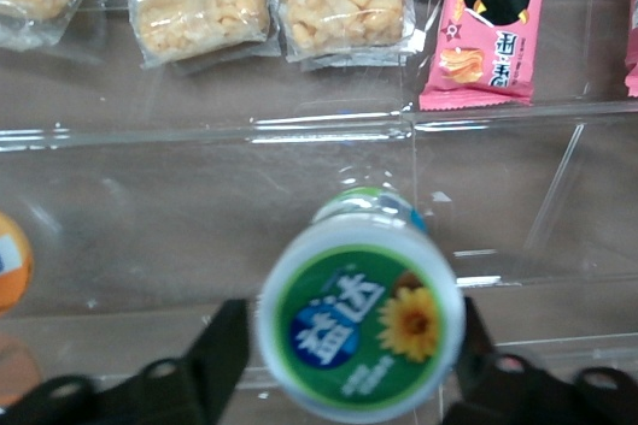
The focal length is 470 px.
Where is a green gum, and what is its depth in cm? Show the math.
Position in the image: (360, 329)
Edges: (267, 368), (445, 261)
Apparent size = sqrt((445 - 267)**2 + (368 - 261)**2) = 208 px
Physical size ~ 5.4 cm
Distance from the camera = focal length * physical size / apparent size = 470 * 5.4 / 208 = 12.2 cm
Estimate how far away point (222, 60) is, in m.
0.281
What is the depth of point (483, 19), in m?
0.223
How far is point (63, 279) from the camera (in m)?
0.282
